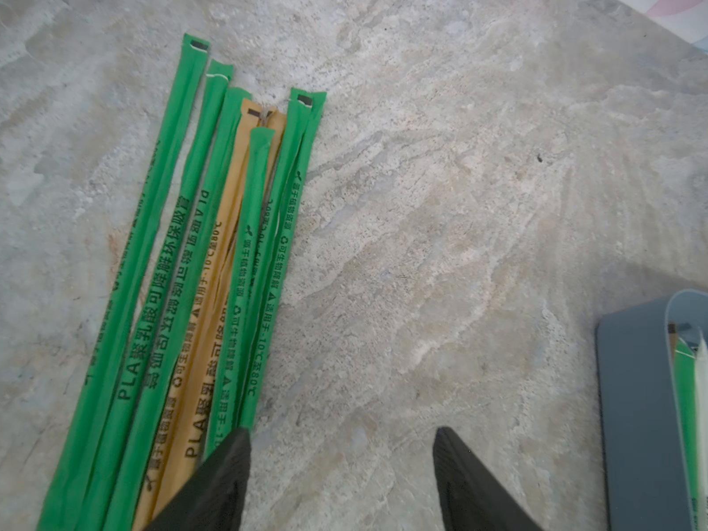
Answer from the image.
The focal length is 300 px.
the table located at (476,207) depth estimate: 0.198 meters.
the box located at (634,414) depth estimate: 0.161 meters.
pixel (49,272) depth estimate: 0.129 meters.
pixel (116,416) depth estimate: 0.120 meters.
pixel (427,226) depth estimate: 0.185 meters.
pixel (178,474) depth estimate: 0.121 meters.
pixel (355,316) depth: 0.159 meters.
